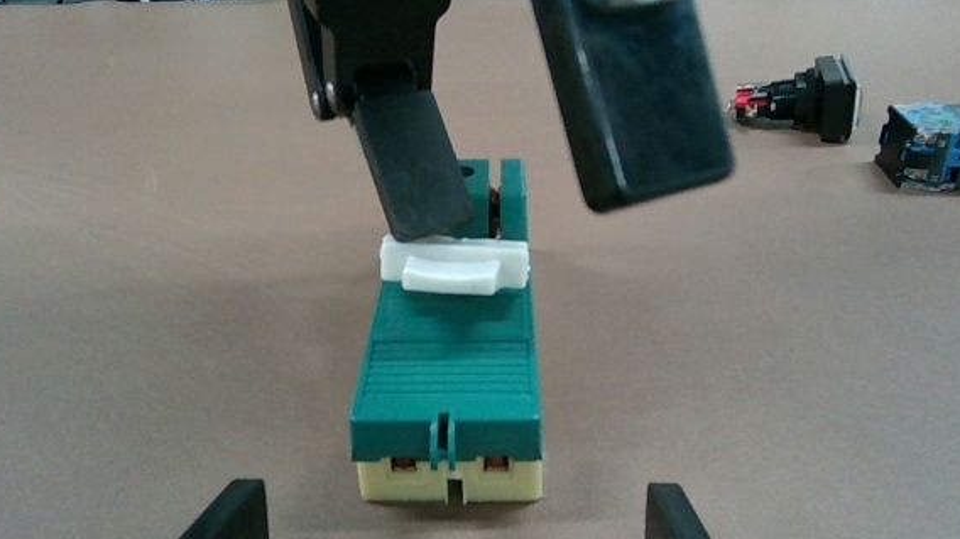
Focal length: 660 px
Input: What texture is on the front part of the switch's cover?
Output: It has a set of raised horizontal ridges running across it.
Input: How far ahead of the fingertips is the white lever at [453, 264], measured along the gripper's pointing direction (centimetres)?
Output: 1 cm.
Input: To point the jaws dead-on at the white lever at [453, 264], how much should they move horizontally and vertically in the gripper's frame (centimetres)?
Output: 0 cm to the left / 6 cm up.
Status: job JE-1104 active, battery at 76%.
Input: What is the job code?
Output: JE-1104
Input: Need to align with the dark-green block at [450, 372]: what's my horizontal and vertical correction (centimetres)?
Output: 0 cm to the left / 4 cm up.
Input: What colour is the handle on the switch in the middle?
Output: The handle is white.
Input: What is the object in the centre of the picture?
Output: It looks like an electrical knife switch.
